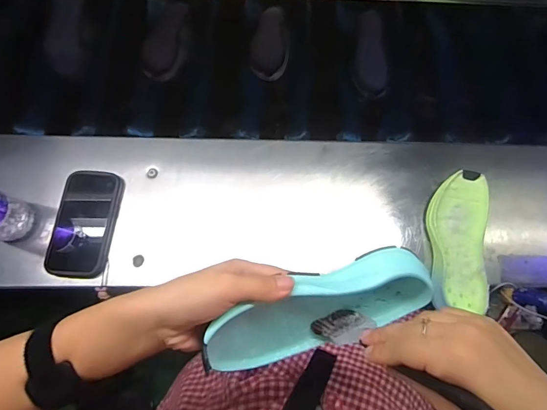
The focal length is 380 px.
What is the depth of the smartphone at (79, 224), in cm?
56.9
